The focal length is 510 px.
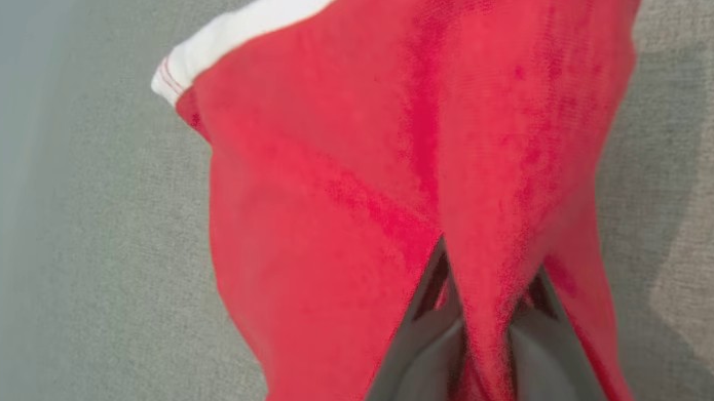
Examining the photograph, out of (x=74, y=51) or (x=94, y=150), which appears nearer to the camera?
(x=94, y=150)

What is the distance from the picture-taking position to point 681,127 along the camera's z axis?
4.88 inches

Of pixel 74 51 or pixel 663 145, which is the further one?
pixel 74 51

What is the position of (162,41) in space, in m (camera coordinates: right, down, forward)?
(-0.115, -0.097, 0.337)

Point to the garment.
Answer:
(423, 121)

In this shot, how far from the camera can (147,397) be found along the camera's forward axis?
0.887 ft

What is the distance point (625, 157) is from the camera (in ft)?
0.434

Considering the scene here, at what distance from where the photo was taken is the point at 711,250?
113mm

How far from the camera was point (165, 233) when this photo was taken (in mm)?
285

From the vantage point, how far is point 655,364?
0.118m

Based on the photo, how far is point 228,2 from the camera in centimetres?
29.9

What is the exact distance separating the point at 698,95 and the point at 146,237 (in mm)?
270

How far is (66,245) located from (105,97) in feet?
0.329

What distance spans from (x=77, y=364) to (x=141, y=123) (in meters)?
0.144

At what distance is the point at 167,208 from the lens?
0.288 metres

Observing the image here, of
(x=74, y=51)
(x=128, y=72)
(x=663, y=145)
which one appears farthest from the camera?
(x=74, y=51)

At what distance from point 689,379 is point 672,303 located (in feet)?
0.063

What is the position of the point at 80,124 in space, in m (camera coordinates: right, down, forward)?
(-0.188, -0.053, 0.396)
